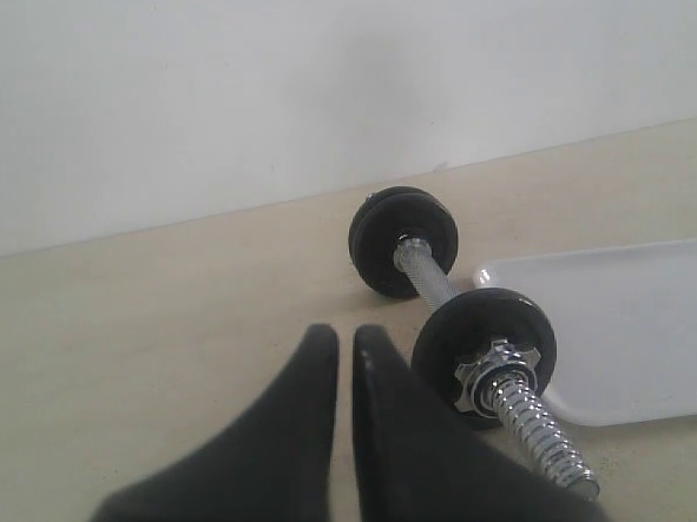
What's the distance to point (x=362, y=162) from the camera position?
718 mm
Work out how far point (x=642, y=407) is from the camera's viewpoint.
382 mm
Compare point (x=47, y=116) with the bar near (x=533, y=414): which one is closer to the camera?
the bar near (x=533, y=414)
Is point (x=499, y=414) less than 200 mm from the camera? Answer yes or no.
no
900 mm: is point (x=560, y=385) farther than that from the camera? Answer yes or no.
no
